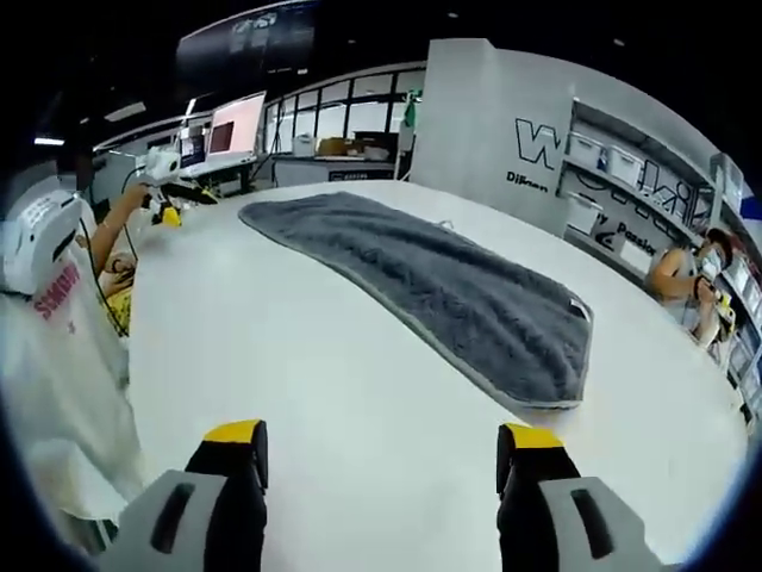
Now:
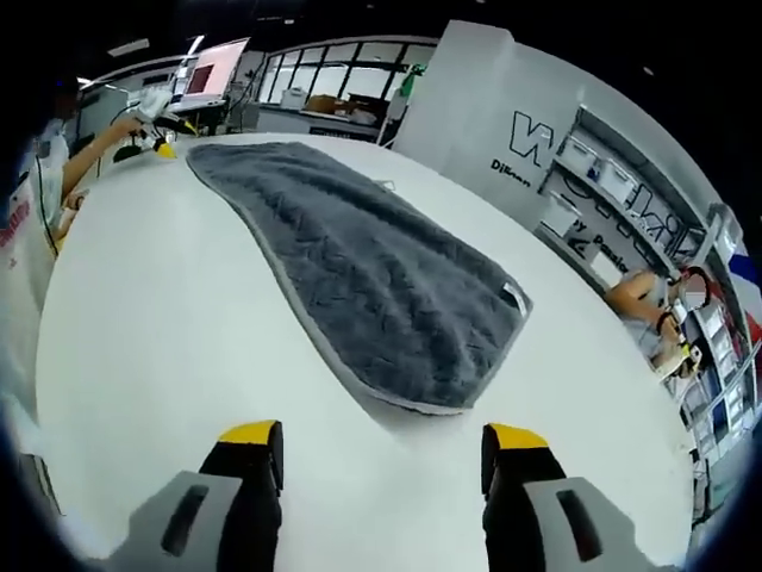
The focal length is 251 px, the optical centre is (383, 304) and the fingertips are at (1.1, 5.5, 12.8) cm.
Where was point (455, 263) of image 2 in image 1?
[531, 291]
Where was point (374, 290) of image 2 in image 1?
[492, 327]
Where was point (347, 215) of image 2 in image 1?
[437, 262]
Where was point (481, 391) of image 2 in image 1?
[582, 388]
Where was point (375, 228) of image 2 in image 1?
[464, 271]
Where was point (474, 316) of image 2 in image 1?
[559, 332]
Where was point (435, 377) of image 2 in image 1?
[554, 384]
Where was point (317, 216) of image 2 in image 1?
[420, 269]
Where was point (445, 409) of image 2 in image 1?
[571, 402]
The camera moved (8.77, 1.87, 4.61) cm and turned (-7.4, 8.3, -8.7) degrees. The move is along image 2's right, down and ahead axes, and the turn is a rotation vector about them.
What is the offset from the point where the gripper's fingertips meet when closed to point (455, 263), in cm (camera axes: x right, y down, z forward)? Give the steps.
In image 1: (531, 291)
Lens distortion: too large to triangulate
Depth: about 32.6 cm
Right of the camera: about 9.8 cm
Down from the camera: about -5.5 cm
Offset = (right, down, depth) - fingertips = (9.8, -5.5, 32.6) - (1.1, 5.5, 12.8) = (8.7, -11.0, 19.8) cm
Would the fingertips close on that exact spot? no
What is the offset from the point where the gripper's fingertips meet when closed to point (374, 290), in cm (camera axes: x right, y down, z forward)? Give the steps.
In image 1: (492, 327)
Lens distortion: too large to triangulate
Depth: about 22.4 cm
Right of the camera = (x - centre x) * depth / focal length = (374 - 383) * 22.4 / 251 = -0.8 cm
Down from the camera = (y - centre y) * depth / focal length = (290 - 304) * 22.4 / 251 = -1.2 cm
Offset = (right, down, depth) - fingertips = (-0.8, -1.2, 22.4) - (1.1, 5.5, 12.8) = (-1.9, -6.7, 9.6) cm
Would the fingertips close on that exact spot? no
